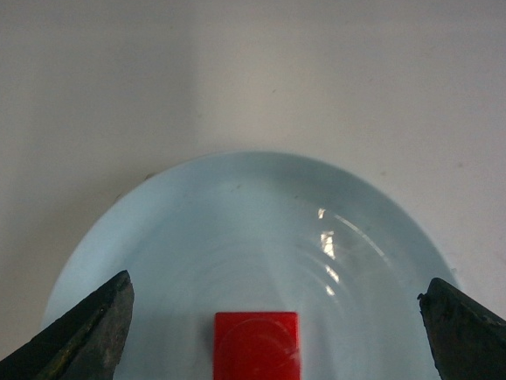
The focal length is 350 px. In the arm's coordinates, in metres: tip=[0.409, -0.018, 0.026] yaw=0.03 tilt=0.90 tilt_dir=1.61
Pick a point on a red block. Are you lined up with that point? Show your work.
Red block: at (257, 359)
Going straight down, the gripper lands at: (267, 306)
Offset right in the picture: about -0.006 m
Offset up in the picture: about -0.021 m
Picture right, in the arm's axes = (cos(yaw), sin(yaw)) = (cos(0.03), sin(0.03)) = (1.000, 0.030)
Picture up, in the arm's axes = (-sin(yaw), cos(yaw)) = (-0.030, 1.000)
Move = offset right * picture right + offset up * picture up = -0.006 * (1.000, 0.030) + (-0.021) * (-0.030, 1.000) = (-0.005, -0.021) m
Target = tip + move = (0.409, -0.018) + (-0.005, -0.021) = (0.404, -0.039) m
Distance to move = sqrt((-0.005)^2 + (-0.021)^2) = 0.022 m
Lined up (within 0.02 m)? 0.022 >= 0.02, so no
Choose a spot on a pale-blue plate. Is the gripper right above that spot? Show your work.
Pale-blue plate: at (249, 216)
Going straight down, the gripper lands at: (267, 306)
Offset right in the picture: about -0.010 m
Offset up in the picture: about 0.044 m
Picture right, in the arm's axes = (cos(yaw), sin(yaw)) = (cos(0.03), sin(0.03)) = (1.000, 0.030)
Picture up, in the arm's axes = (-sin(yaw), cos(yaw)) = (-0.030, 1.000)
Move = offset right * picture right + offset up * picture up = -0.010 * (1.000, 0.030) + 0.044 * (-0.030, 1.000) = (-0.011, 0.044) m
Target = tip + move = (0.409, -0.018) + (-0.011, 0.044) = (0.398, 0.026) m
Distance to move = sqrt((-0.011)^2 + 0.044^2) = 0.045 m
Lined up (within 0.02 m)? 0.045 >= 0.02, so no
